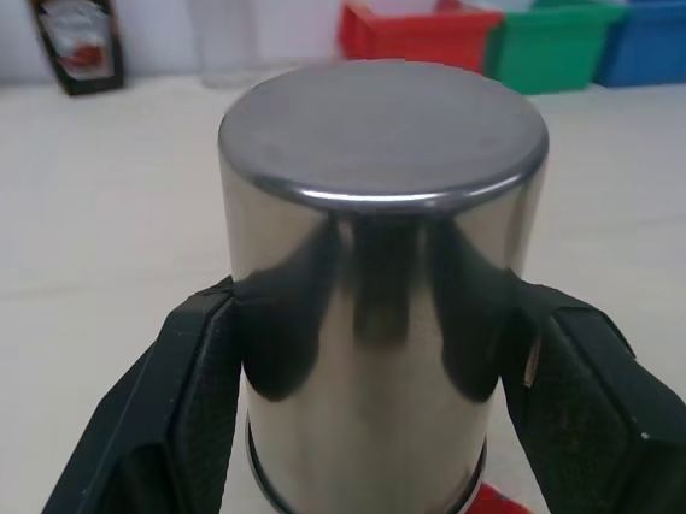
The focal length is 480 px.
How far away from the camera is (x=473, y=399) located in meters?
0.085

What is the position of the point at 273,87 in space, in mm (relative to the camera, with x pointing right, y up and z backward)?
(-14, 33, -92)

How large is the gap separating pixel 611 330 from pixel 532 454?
25 millimetres

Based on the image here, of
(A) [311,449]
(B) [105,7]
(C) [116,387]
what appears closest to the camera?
(C) [116,387]

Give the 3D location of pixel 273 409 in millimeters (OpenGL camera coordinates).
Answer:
(-13, -28, -87)

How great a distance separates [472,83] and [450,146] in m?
0.026

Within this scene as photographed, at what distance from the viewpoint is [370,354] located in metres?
0.073

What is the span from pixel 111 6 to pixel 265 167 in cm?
54.6

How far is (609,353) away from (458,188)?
0.032 m

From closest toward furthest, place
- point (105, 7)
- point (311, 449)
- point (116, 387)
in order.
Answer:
1. point (116, 387)
2. point (311, 449)
3. point (105, 7)

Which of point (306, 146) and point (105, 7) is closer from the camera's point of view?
point (306, 146)

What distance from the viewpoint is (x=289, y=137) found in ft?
0.248

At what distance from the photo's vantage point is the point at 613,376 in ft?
0.209

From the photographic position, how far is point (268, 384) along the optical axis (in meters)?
0.084

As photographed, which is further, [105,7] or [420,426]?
[105,7]

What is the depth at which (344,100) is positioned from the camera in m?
0.087

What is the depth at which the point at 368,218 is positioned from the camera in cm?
6.3

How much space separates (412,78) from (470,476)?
0.082 m

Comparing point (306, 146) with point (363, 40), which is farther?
point (363, 40)

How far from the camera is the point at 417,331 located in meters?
0.071

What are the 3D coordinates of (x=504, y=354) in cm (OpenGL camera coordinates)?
(2.9, -1.8, -8.8)

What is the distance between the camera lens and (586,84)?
0.514m
